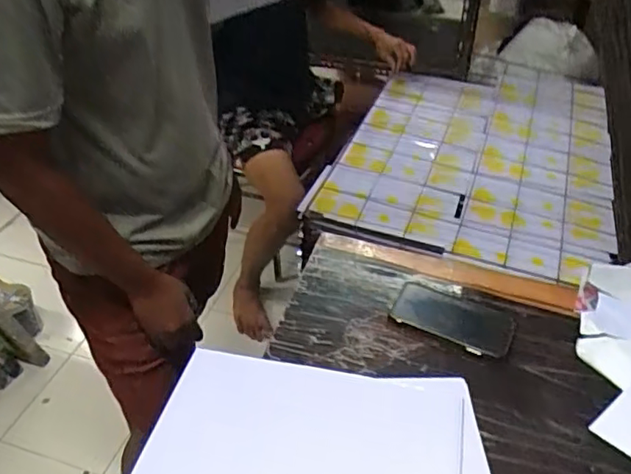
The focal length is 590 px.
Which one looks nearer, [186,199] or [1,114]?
[1,114]

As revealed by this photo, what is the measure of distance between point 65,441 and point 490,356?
3.976 feet

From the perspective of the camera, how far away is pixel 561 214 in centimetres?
135.5

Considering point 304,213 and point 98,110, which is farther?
point 304,213

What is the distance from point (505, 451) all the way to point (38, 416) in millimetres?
1346

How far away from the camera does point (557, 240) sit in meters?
1.319

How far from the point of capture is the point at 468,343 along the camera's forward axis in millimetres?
779

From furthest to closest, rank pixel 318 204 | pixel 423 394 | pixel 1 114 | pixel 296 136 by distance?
pixel 296 136 → pixel 318 204 → pixel 423 394 → pixel 1 114

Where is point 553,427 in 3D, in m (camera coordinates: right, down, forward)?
(0.277, 0.222, 0.687)

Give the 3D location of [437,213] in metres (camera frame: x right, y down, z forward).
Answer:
(0.280, -0.055, 1.358)

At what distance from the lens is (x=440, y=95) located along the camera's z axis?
73.60 inches

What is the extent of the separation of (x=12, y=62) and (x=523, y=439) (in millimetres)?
711

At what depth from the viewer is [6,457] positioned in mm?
1480

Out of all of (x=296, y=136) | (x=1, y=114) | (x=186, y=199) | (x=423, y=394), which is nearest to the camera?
(x=1, y=114)

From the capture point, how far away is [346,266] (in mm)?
917

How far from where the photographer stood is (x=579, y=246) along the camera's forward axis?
4.270ft

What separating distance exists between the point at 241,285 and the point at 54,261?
1.032 m

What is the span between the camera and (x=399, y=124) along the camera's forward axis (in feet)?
5.355

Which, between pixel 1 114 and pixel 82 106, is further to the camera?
pixel 82 106

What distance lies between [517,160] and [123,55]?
3.601 ft

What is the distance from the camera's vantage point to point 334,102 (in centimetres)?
198.9

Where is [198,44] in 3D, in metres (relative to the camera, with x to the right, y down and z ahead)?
(-0.175, -0.289, 0.886)

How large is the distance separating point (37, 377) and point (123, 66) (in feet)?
4.090
